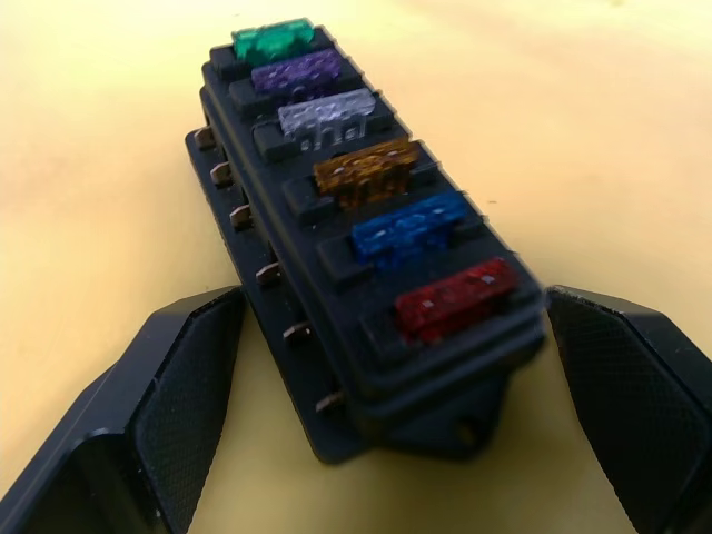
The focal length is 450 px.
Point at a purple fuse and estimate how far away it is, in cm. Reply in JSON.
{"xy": [300, 78], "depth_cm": 10.3}
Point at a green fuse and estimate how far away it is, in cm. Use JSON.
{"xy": [263, 45], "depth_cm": 11.0}
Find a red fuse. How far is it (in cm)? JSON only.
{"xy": [441, 308], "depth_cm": 7.1}
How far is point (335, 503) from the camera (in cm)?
8.2
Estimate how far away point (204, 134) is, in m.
0.12
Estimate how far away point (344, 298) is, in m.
0.07
